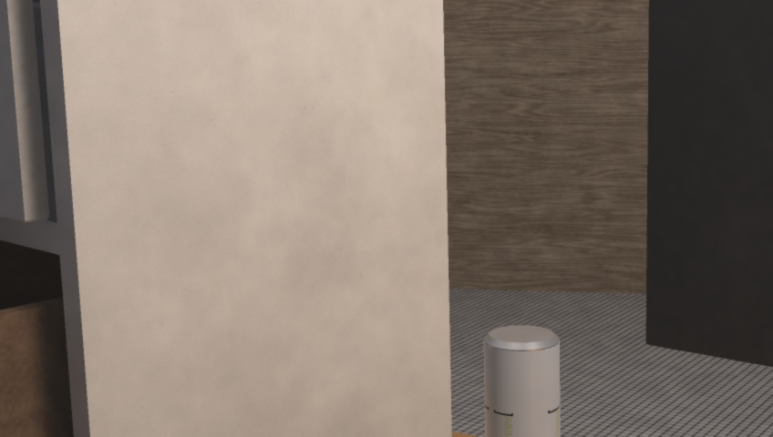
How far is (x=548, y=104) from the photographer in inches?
158.44

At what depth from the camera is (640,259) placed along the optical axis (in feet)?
13.282

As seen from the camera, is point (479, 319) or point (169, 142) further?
point (479, 319)

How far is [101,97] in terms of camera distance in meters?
0.550

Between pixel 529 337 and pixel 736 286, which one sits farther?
pixel 529 337

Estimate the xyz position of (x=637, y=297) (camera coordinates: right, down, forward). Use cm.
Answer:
(79.9, 25.1, 402.8)

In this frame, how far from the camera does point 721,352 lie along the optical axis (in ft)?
2.631

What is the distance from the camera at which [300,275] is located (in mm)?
642

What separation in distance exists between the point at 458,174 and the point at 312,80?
3.512 meters

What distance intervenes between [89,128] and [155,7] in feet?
0.206

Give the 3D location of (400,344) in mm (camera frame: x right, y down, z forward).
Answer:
(8, 70, 699)

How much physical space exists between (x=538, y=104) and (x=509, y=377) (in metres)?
3.222

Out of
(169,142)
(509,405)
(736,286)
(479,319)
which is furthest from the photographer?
(479,319)

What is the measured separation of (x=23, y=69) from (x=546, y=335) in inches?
17.90

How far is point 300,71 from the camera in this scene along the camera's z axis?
2.056ft

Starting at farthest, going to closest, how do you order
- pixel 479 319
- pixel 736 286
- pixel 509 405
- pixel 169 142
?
1. pixel 479 319
2. pixel 509 405
3. pixel 736 286
4. pixel 169 142

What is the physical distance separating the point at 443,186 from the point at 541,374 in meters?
0.217

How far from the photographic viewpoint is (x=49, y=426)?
577 mm

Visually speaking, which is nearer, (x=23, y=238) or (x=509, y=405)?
(x=23, y=238)

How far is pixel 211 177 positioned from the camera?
0.596 m

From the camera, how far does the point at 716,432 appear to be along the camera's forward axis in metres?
2.815

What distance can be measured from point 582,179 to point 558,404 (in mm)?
3207

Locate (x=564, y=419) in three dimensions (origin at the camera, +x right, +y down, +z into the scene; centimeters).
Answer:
(41.2, 46.5, 293.0)
